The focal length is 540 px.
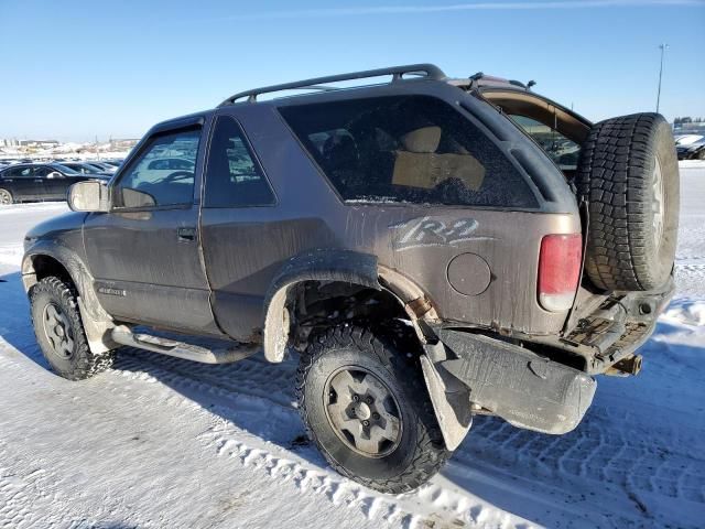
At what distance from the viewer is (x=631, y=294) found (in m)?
2.85

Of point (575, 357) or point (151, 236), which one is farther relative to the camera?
point (151, 236)

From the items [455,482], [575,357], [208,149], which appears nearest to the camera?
[575,357]

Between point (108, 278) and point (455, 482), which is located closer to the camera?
point (455, 482)

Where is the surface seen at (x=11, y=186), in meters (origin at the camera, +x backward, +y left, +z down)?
(-20.17, 12.72, -2.90)

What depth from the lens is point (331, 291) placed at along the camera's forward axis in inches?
118

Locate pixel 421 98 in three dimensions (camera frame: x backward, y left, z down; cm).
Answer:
(-257, -33, -79)

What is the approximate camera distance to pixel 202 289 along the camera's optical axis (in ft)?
11.2

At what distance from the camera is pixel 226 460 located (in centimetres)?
313

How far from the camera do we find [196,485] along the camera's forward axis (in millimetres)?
2920

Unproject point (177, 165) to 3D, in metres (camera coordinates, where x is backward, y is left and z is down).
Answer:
(-3.62, 1.17, -0.66)

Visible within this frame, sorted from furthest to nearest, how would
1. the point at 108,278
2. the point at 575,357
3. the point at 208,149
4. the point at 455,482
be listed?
1. the point at 108,278
2. the point at 208,149
3. the point at 455,482
4. the point at 575,357

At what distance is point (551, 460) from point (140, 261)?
2.88m

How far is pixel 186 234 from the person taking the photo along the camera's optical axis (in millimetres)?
3367

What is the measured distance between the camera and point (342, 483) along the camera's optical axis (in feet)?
9.48

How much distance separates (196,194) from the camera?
11.0ft

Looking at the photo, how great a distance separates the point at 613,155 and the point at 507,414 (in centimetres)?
122

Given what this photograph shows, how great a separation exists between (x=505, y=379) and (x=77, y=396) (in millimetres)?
3347

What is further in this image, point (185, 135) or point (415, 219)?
point (185, 135)

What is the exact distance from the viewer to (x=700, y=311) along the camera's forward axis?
4.76 meters

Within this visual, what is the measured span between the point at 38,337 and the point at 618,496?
176 inches

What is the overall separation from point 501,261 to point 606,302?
89 centimetres

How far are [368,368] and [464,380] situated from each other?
0.51m
